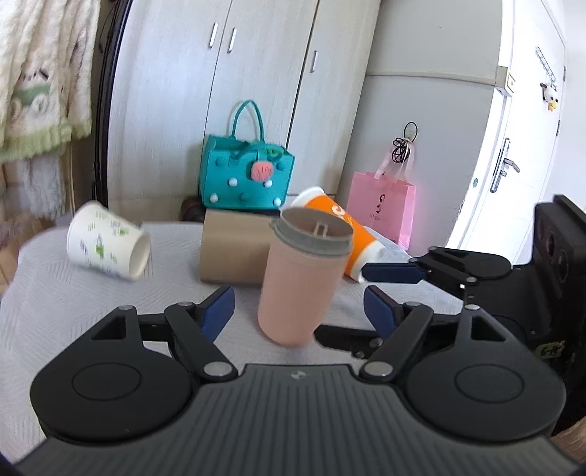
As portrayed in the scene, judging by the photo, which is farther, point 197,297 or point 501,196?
point 501,196

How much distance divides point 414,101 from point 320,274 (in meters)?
1.047

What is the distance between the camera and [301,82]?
1.002 meters

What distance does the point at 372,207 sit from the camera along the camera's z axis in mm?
1084

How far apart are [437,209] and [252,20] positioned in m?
0.966

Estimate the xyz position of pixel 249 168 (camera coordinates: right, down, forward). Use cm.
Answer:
(-14.4, -18.2, 83.5)

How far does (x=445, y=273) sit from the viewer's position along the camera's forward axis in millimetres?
185

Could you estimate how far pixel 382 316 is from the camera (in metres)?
0.124

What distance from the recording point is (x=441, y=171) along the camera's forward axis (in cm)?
87.4

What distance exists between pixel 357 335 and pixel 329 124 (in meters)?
1.148

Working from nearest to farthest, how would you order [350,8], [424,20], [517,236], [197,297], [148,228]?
[197,297] → [148,228] → [424,20] → [350,8] → [517,236]

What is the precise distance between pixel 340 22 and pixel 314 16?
0.143 metres

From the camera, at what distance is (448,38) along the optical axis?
74.8cm

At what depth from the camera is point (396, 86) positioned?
1.027 meters

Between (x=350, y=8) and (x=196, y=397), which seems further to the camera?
(x=350, y=8)

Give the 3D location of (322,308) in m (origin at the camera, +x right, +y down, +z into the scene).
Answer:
(0.022, 0.068, 0.217)

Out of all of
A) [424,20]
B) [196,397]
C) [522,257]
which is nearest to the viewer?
[196,397]

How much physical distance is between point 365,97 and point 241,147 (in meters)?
0.696

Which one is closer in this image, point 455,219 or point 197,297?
point 197,297

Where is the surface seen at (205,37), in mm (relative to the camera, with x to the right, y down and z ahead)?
(-307, -643, 729)

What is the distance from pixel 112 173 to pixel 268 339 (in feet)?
2.811

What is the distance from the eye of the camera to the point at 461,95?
2.487 feet

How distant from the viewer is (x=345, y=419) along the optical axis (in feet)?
0.136
